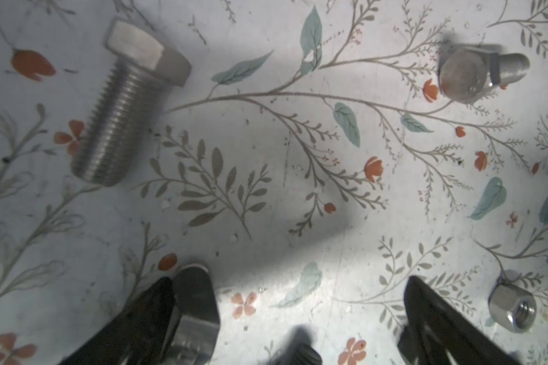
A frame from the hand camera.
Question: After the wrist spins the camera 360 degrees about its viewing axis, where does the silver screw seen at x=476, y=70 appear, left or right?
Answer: Right.

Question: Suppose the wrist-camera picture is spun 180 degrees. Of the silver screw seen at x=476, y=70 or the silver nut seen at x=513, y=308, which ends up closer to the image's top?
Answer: The silver nut.

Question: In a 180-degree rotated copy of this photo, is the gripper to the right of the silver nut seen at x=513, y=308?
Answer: Yes.

